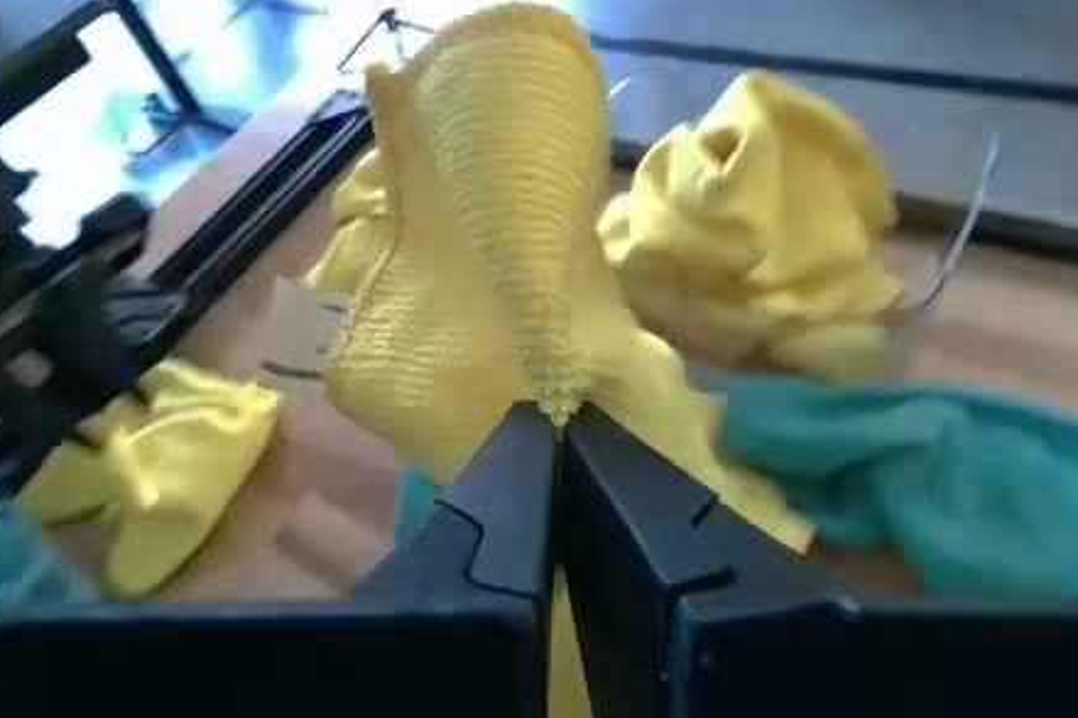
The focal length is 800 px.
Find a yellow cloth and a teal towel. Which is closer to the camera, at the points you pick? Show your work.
Yellow cloth: pixel (748, 224), depth: about 44.0 cm
Teal towel: pixel (1030, 503), depth: about 39.1 cm
Depths: 39.1 < 44.0
Closer to the camera: teal towel
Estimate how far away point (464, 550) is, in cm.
6.6
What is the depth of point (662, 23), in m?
2.347
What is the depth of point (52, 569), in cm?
50.1
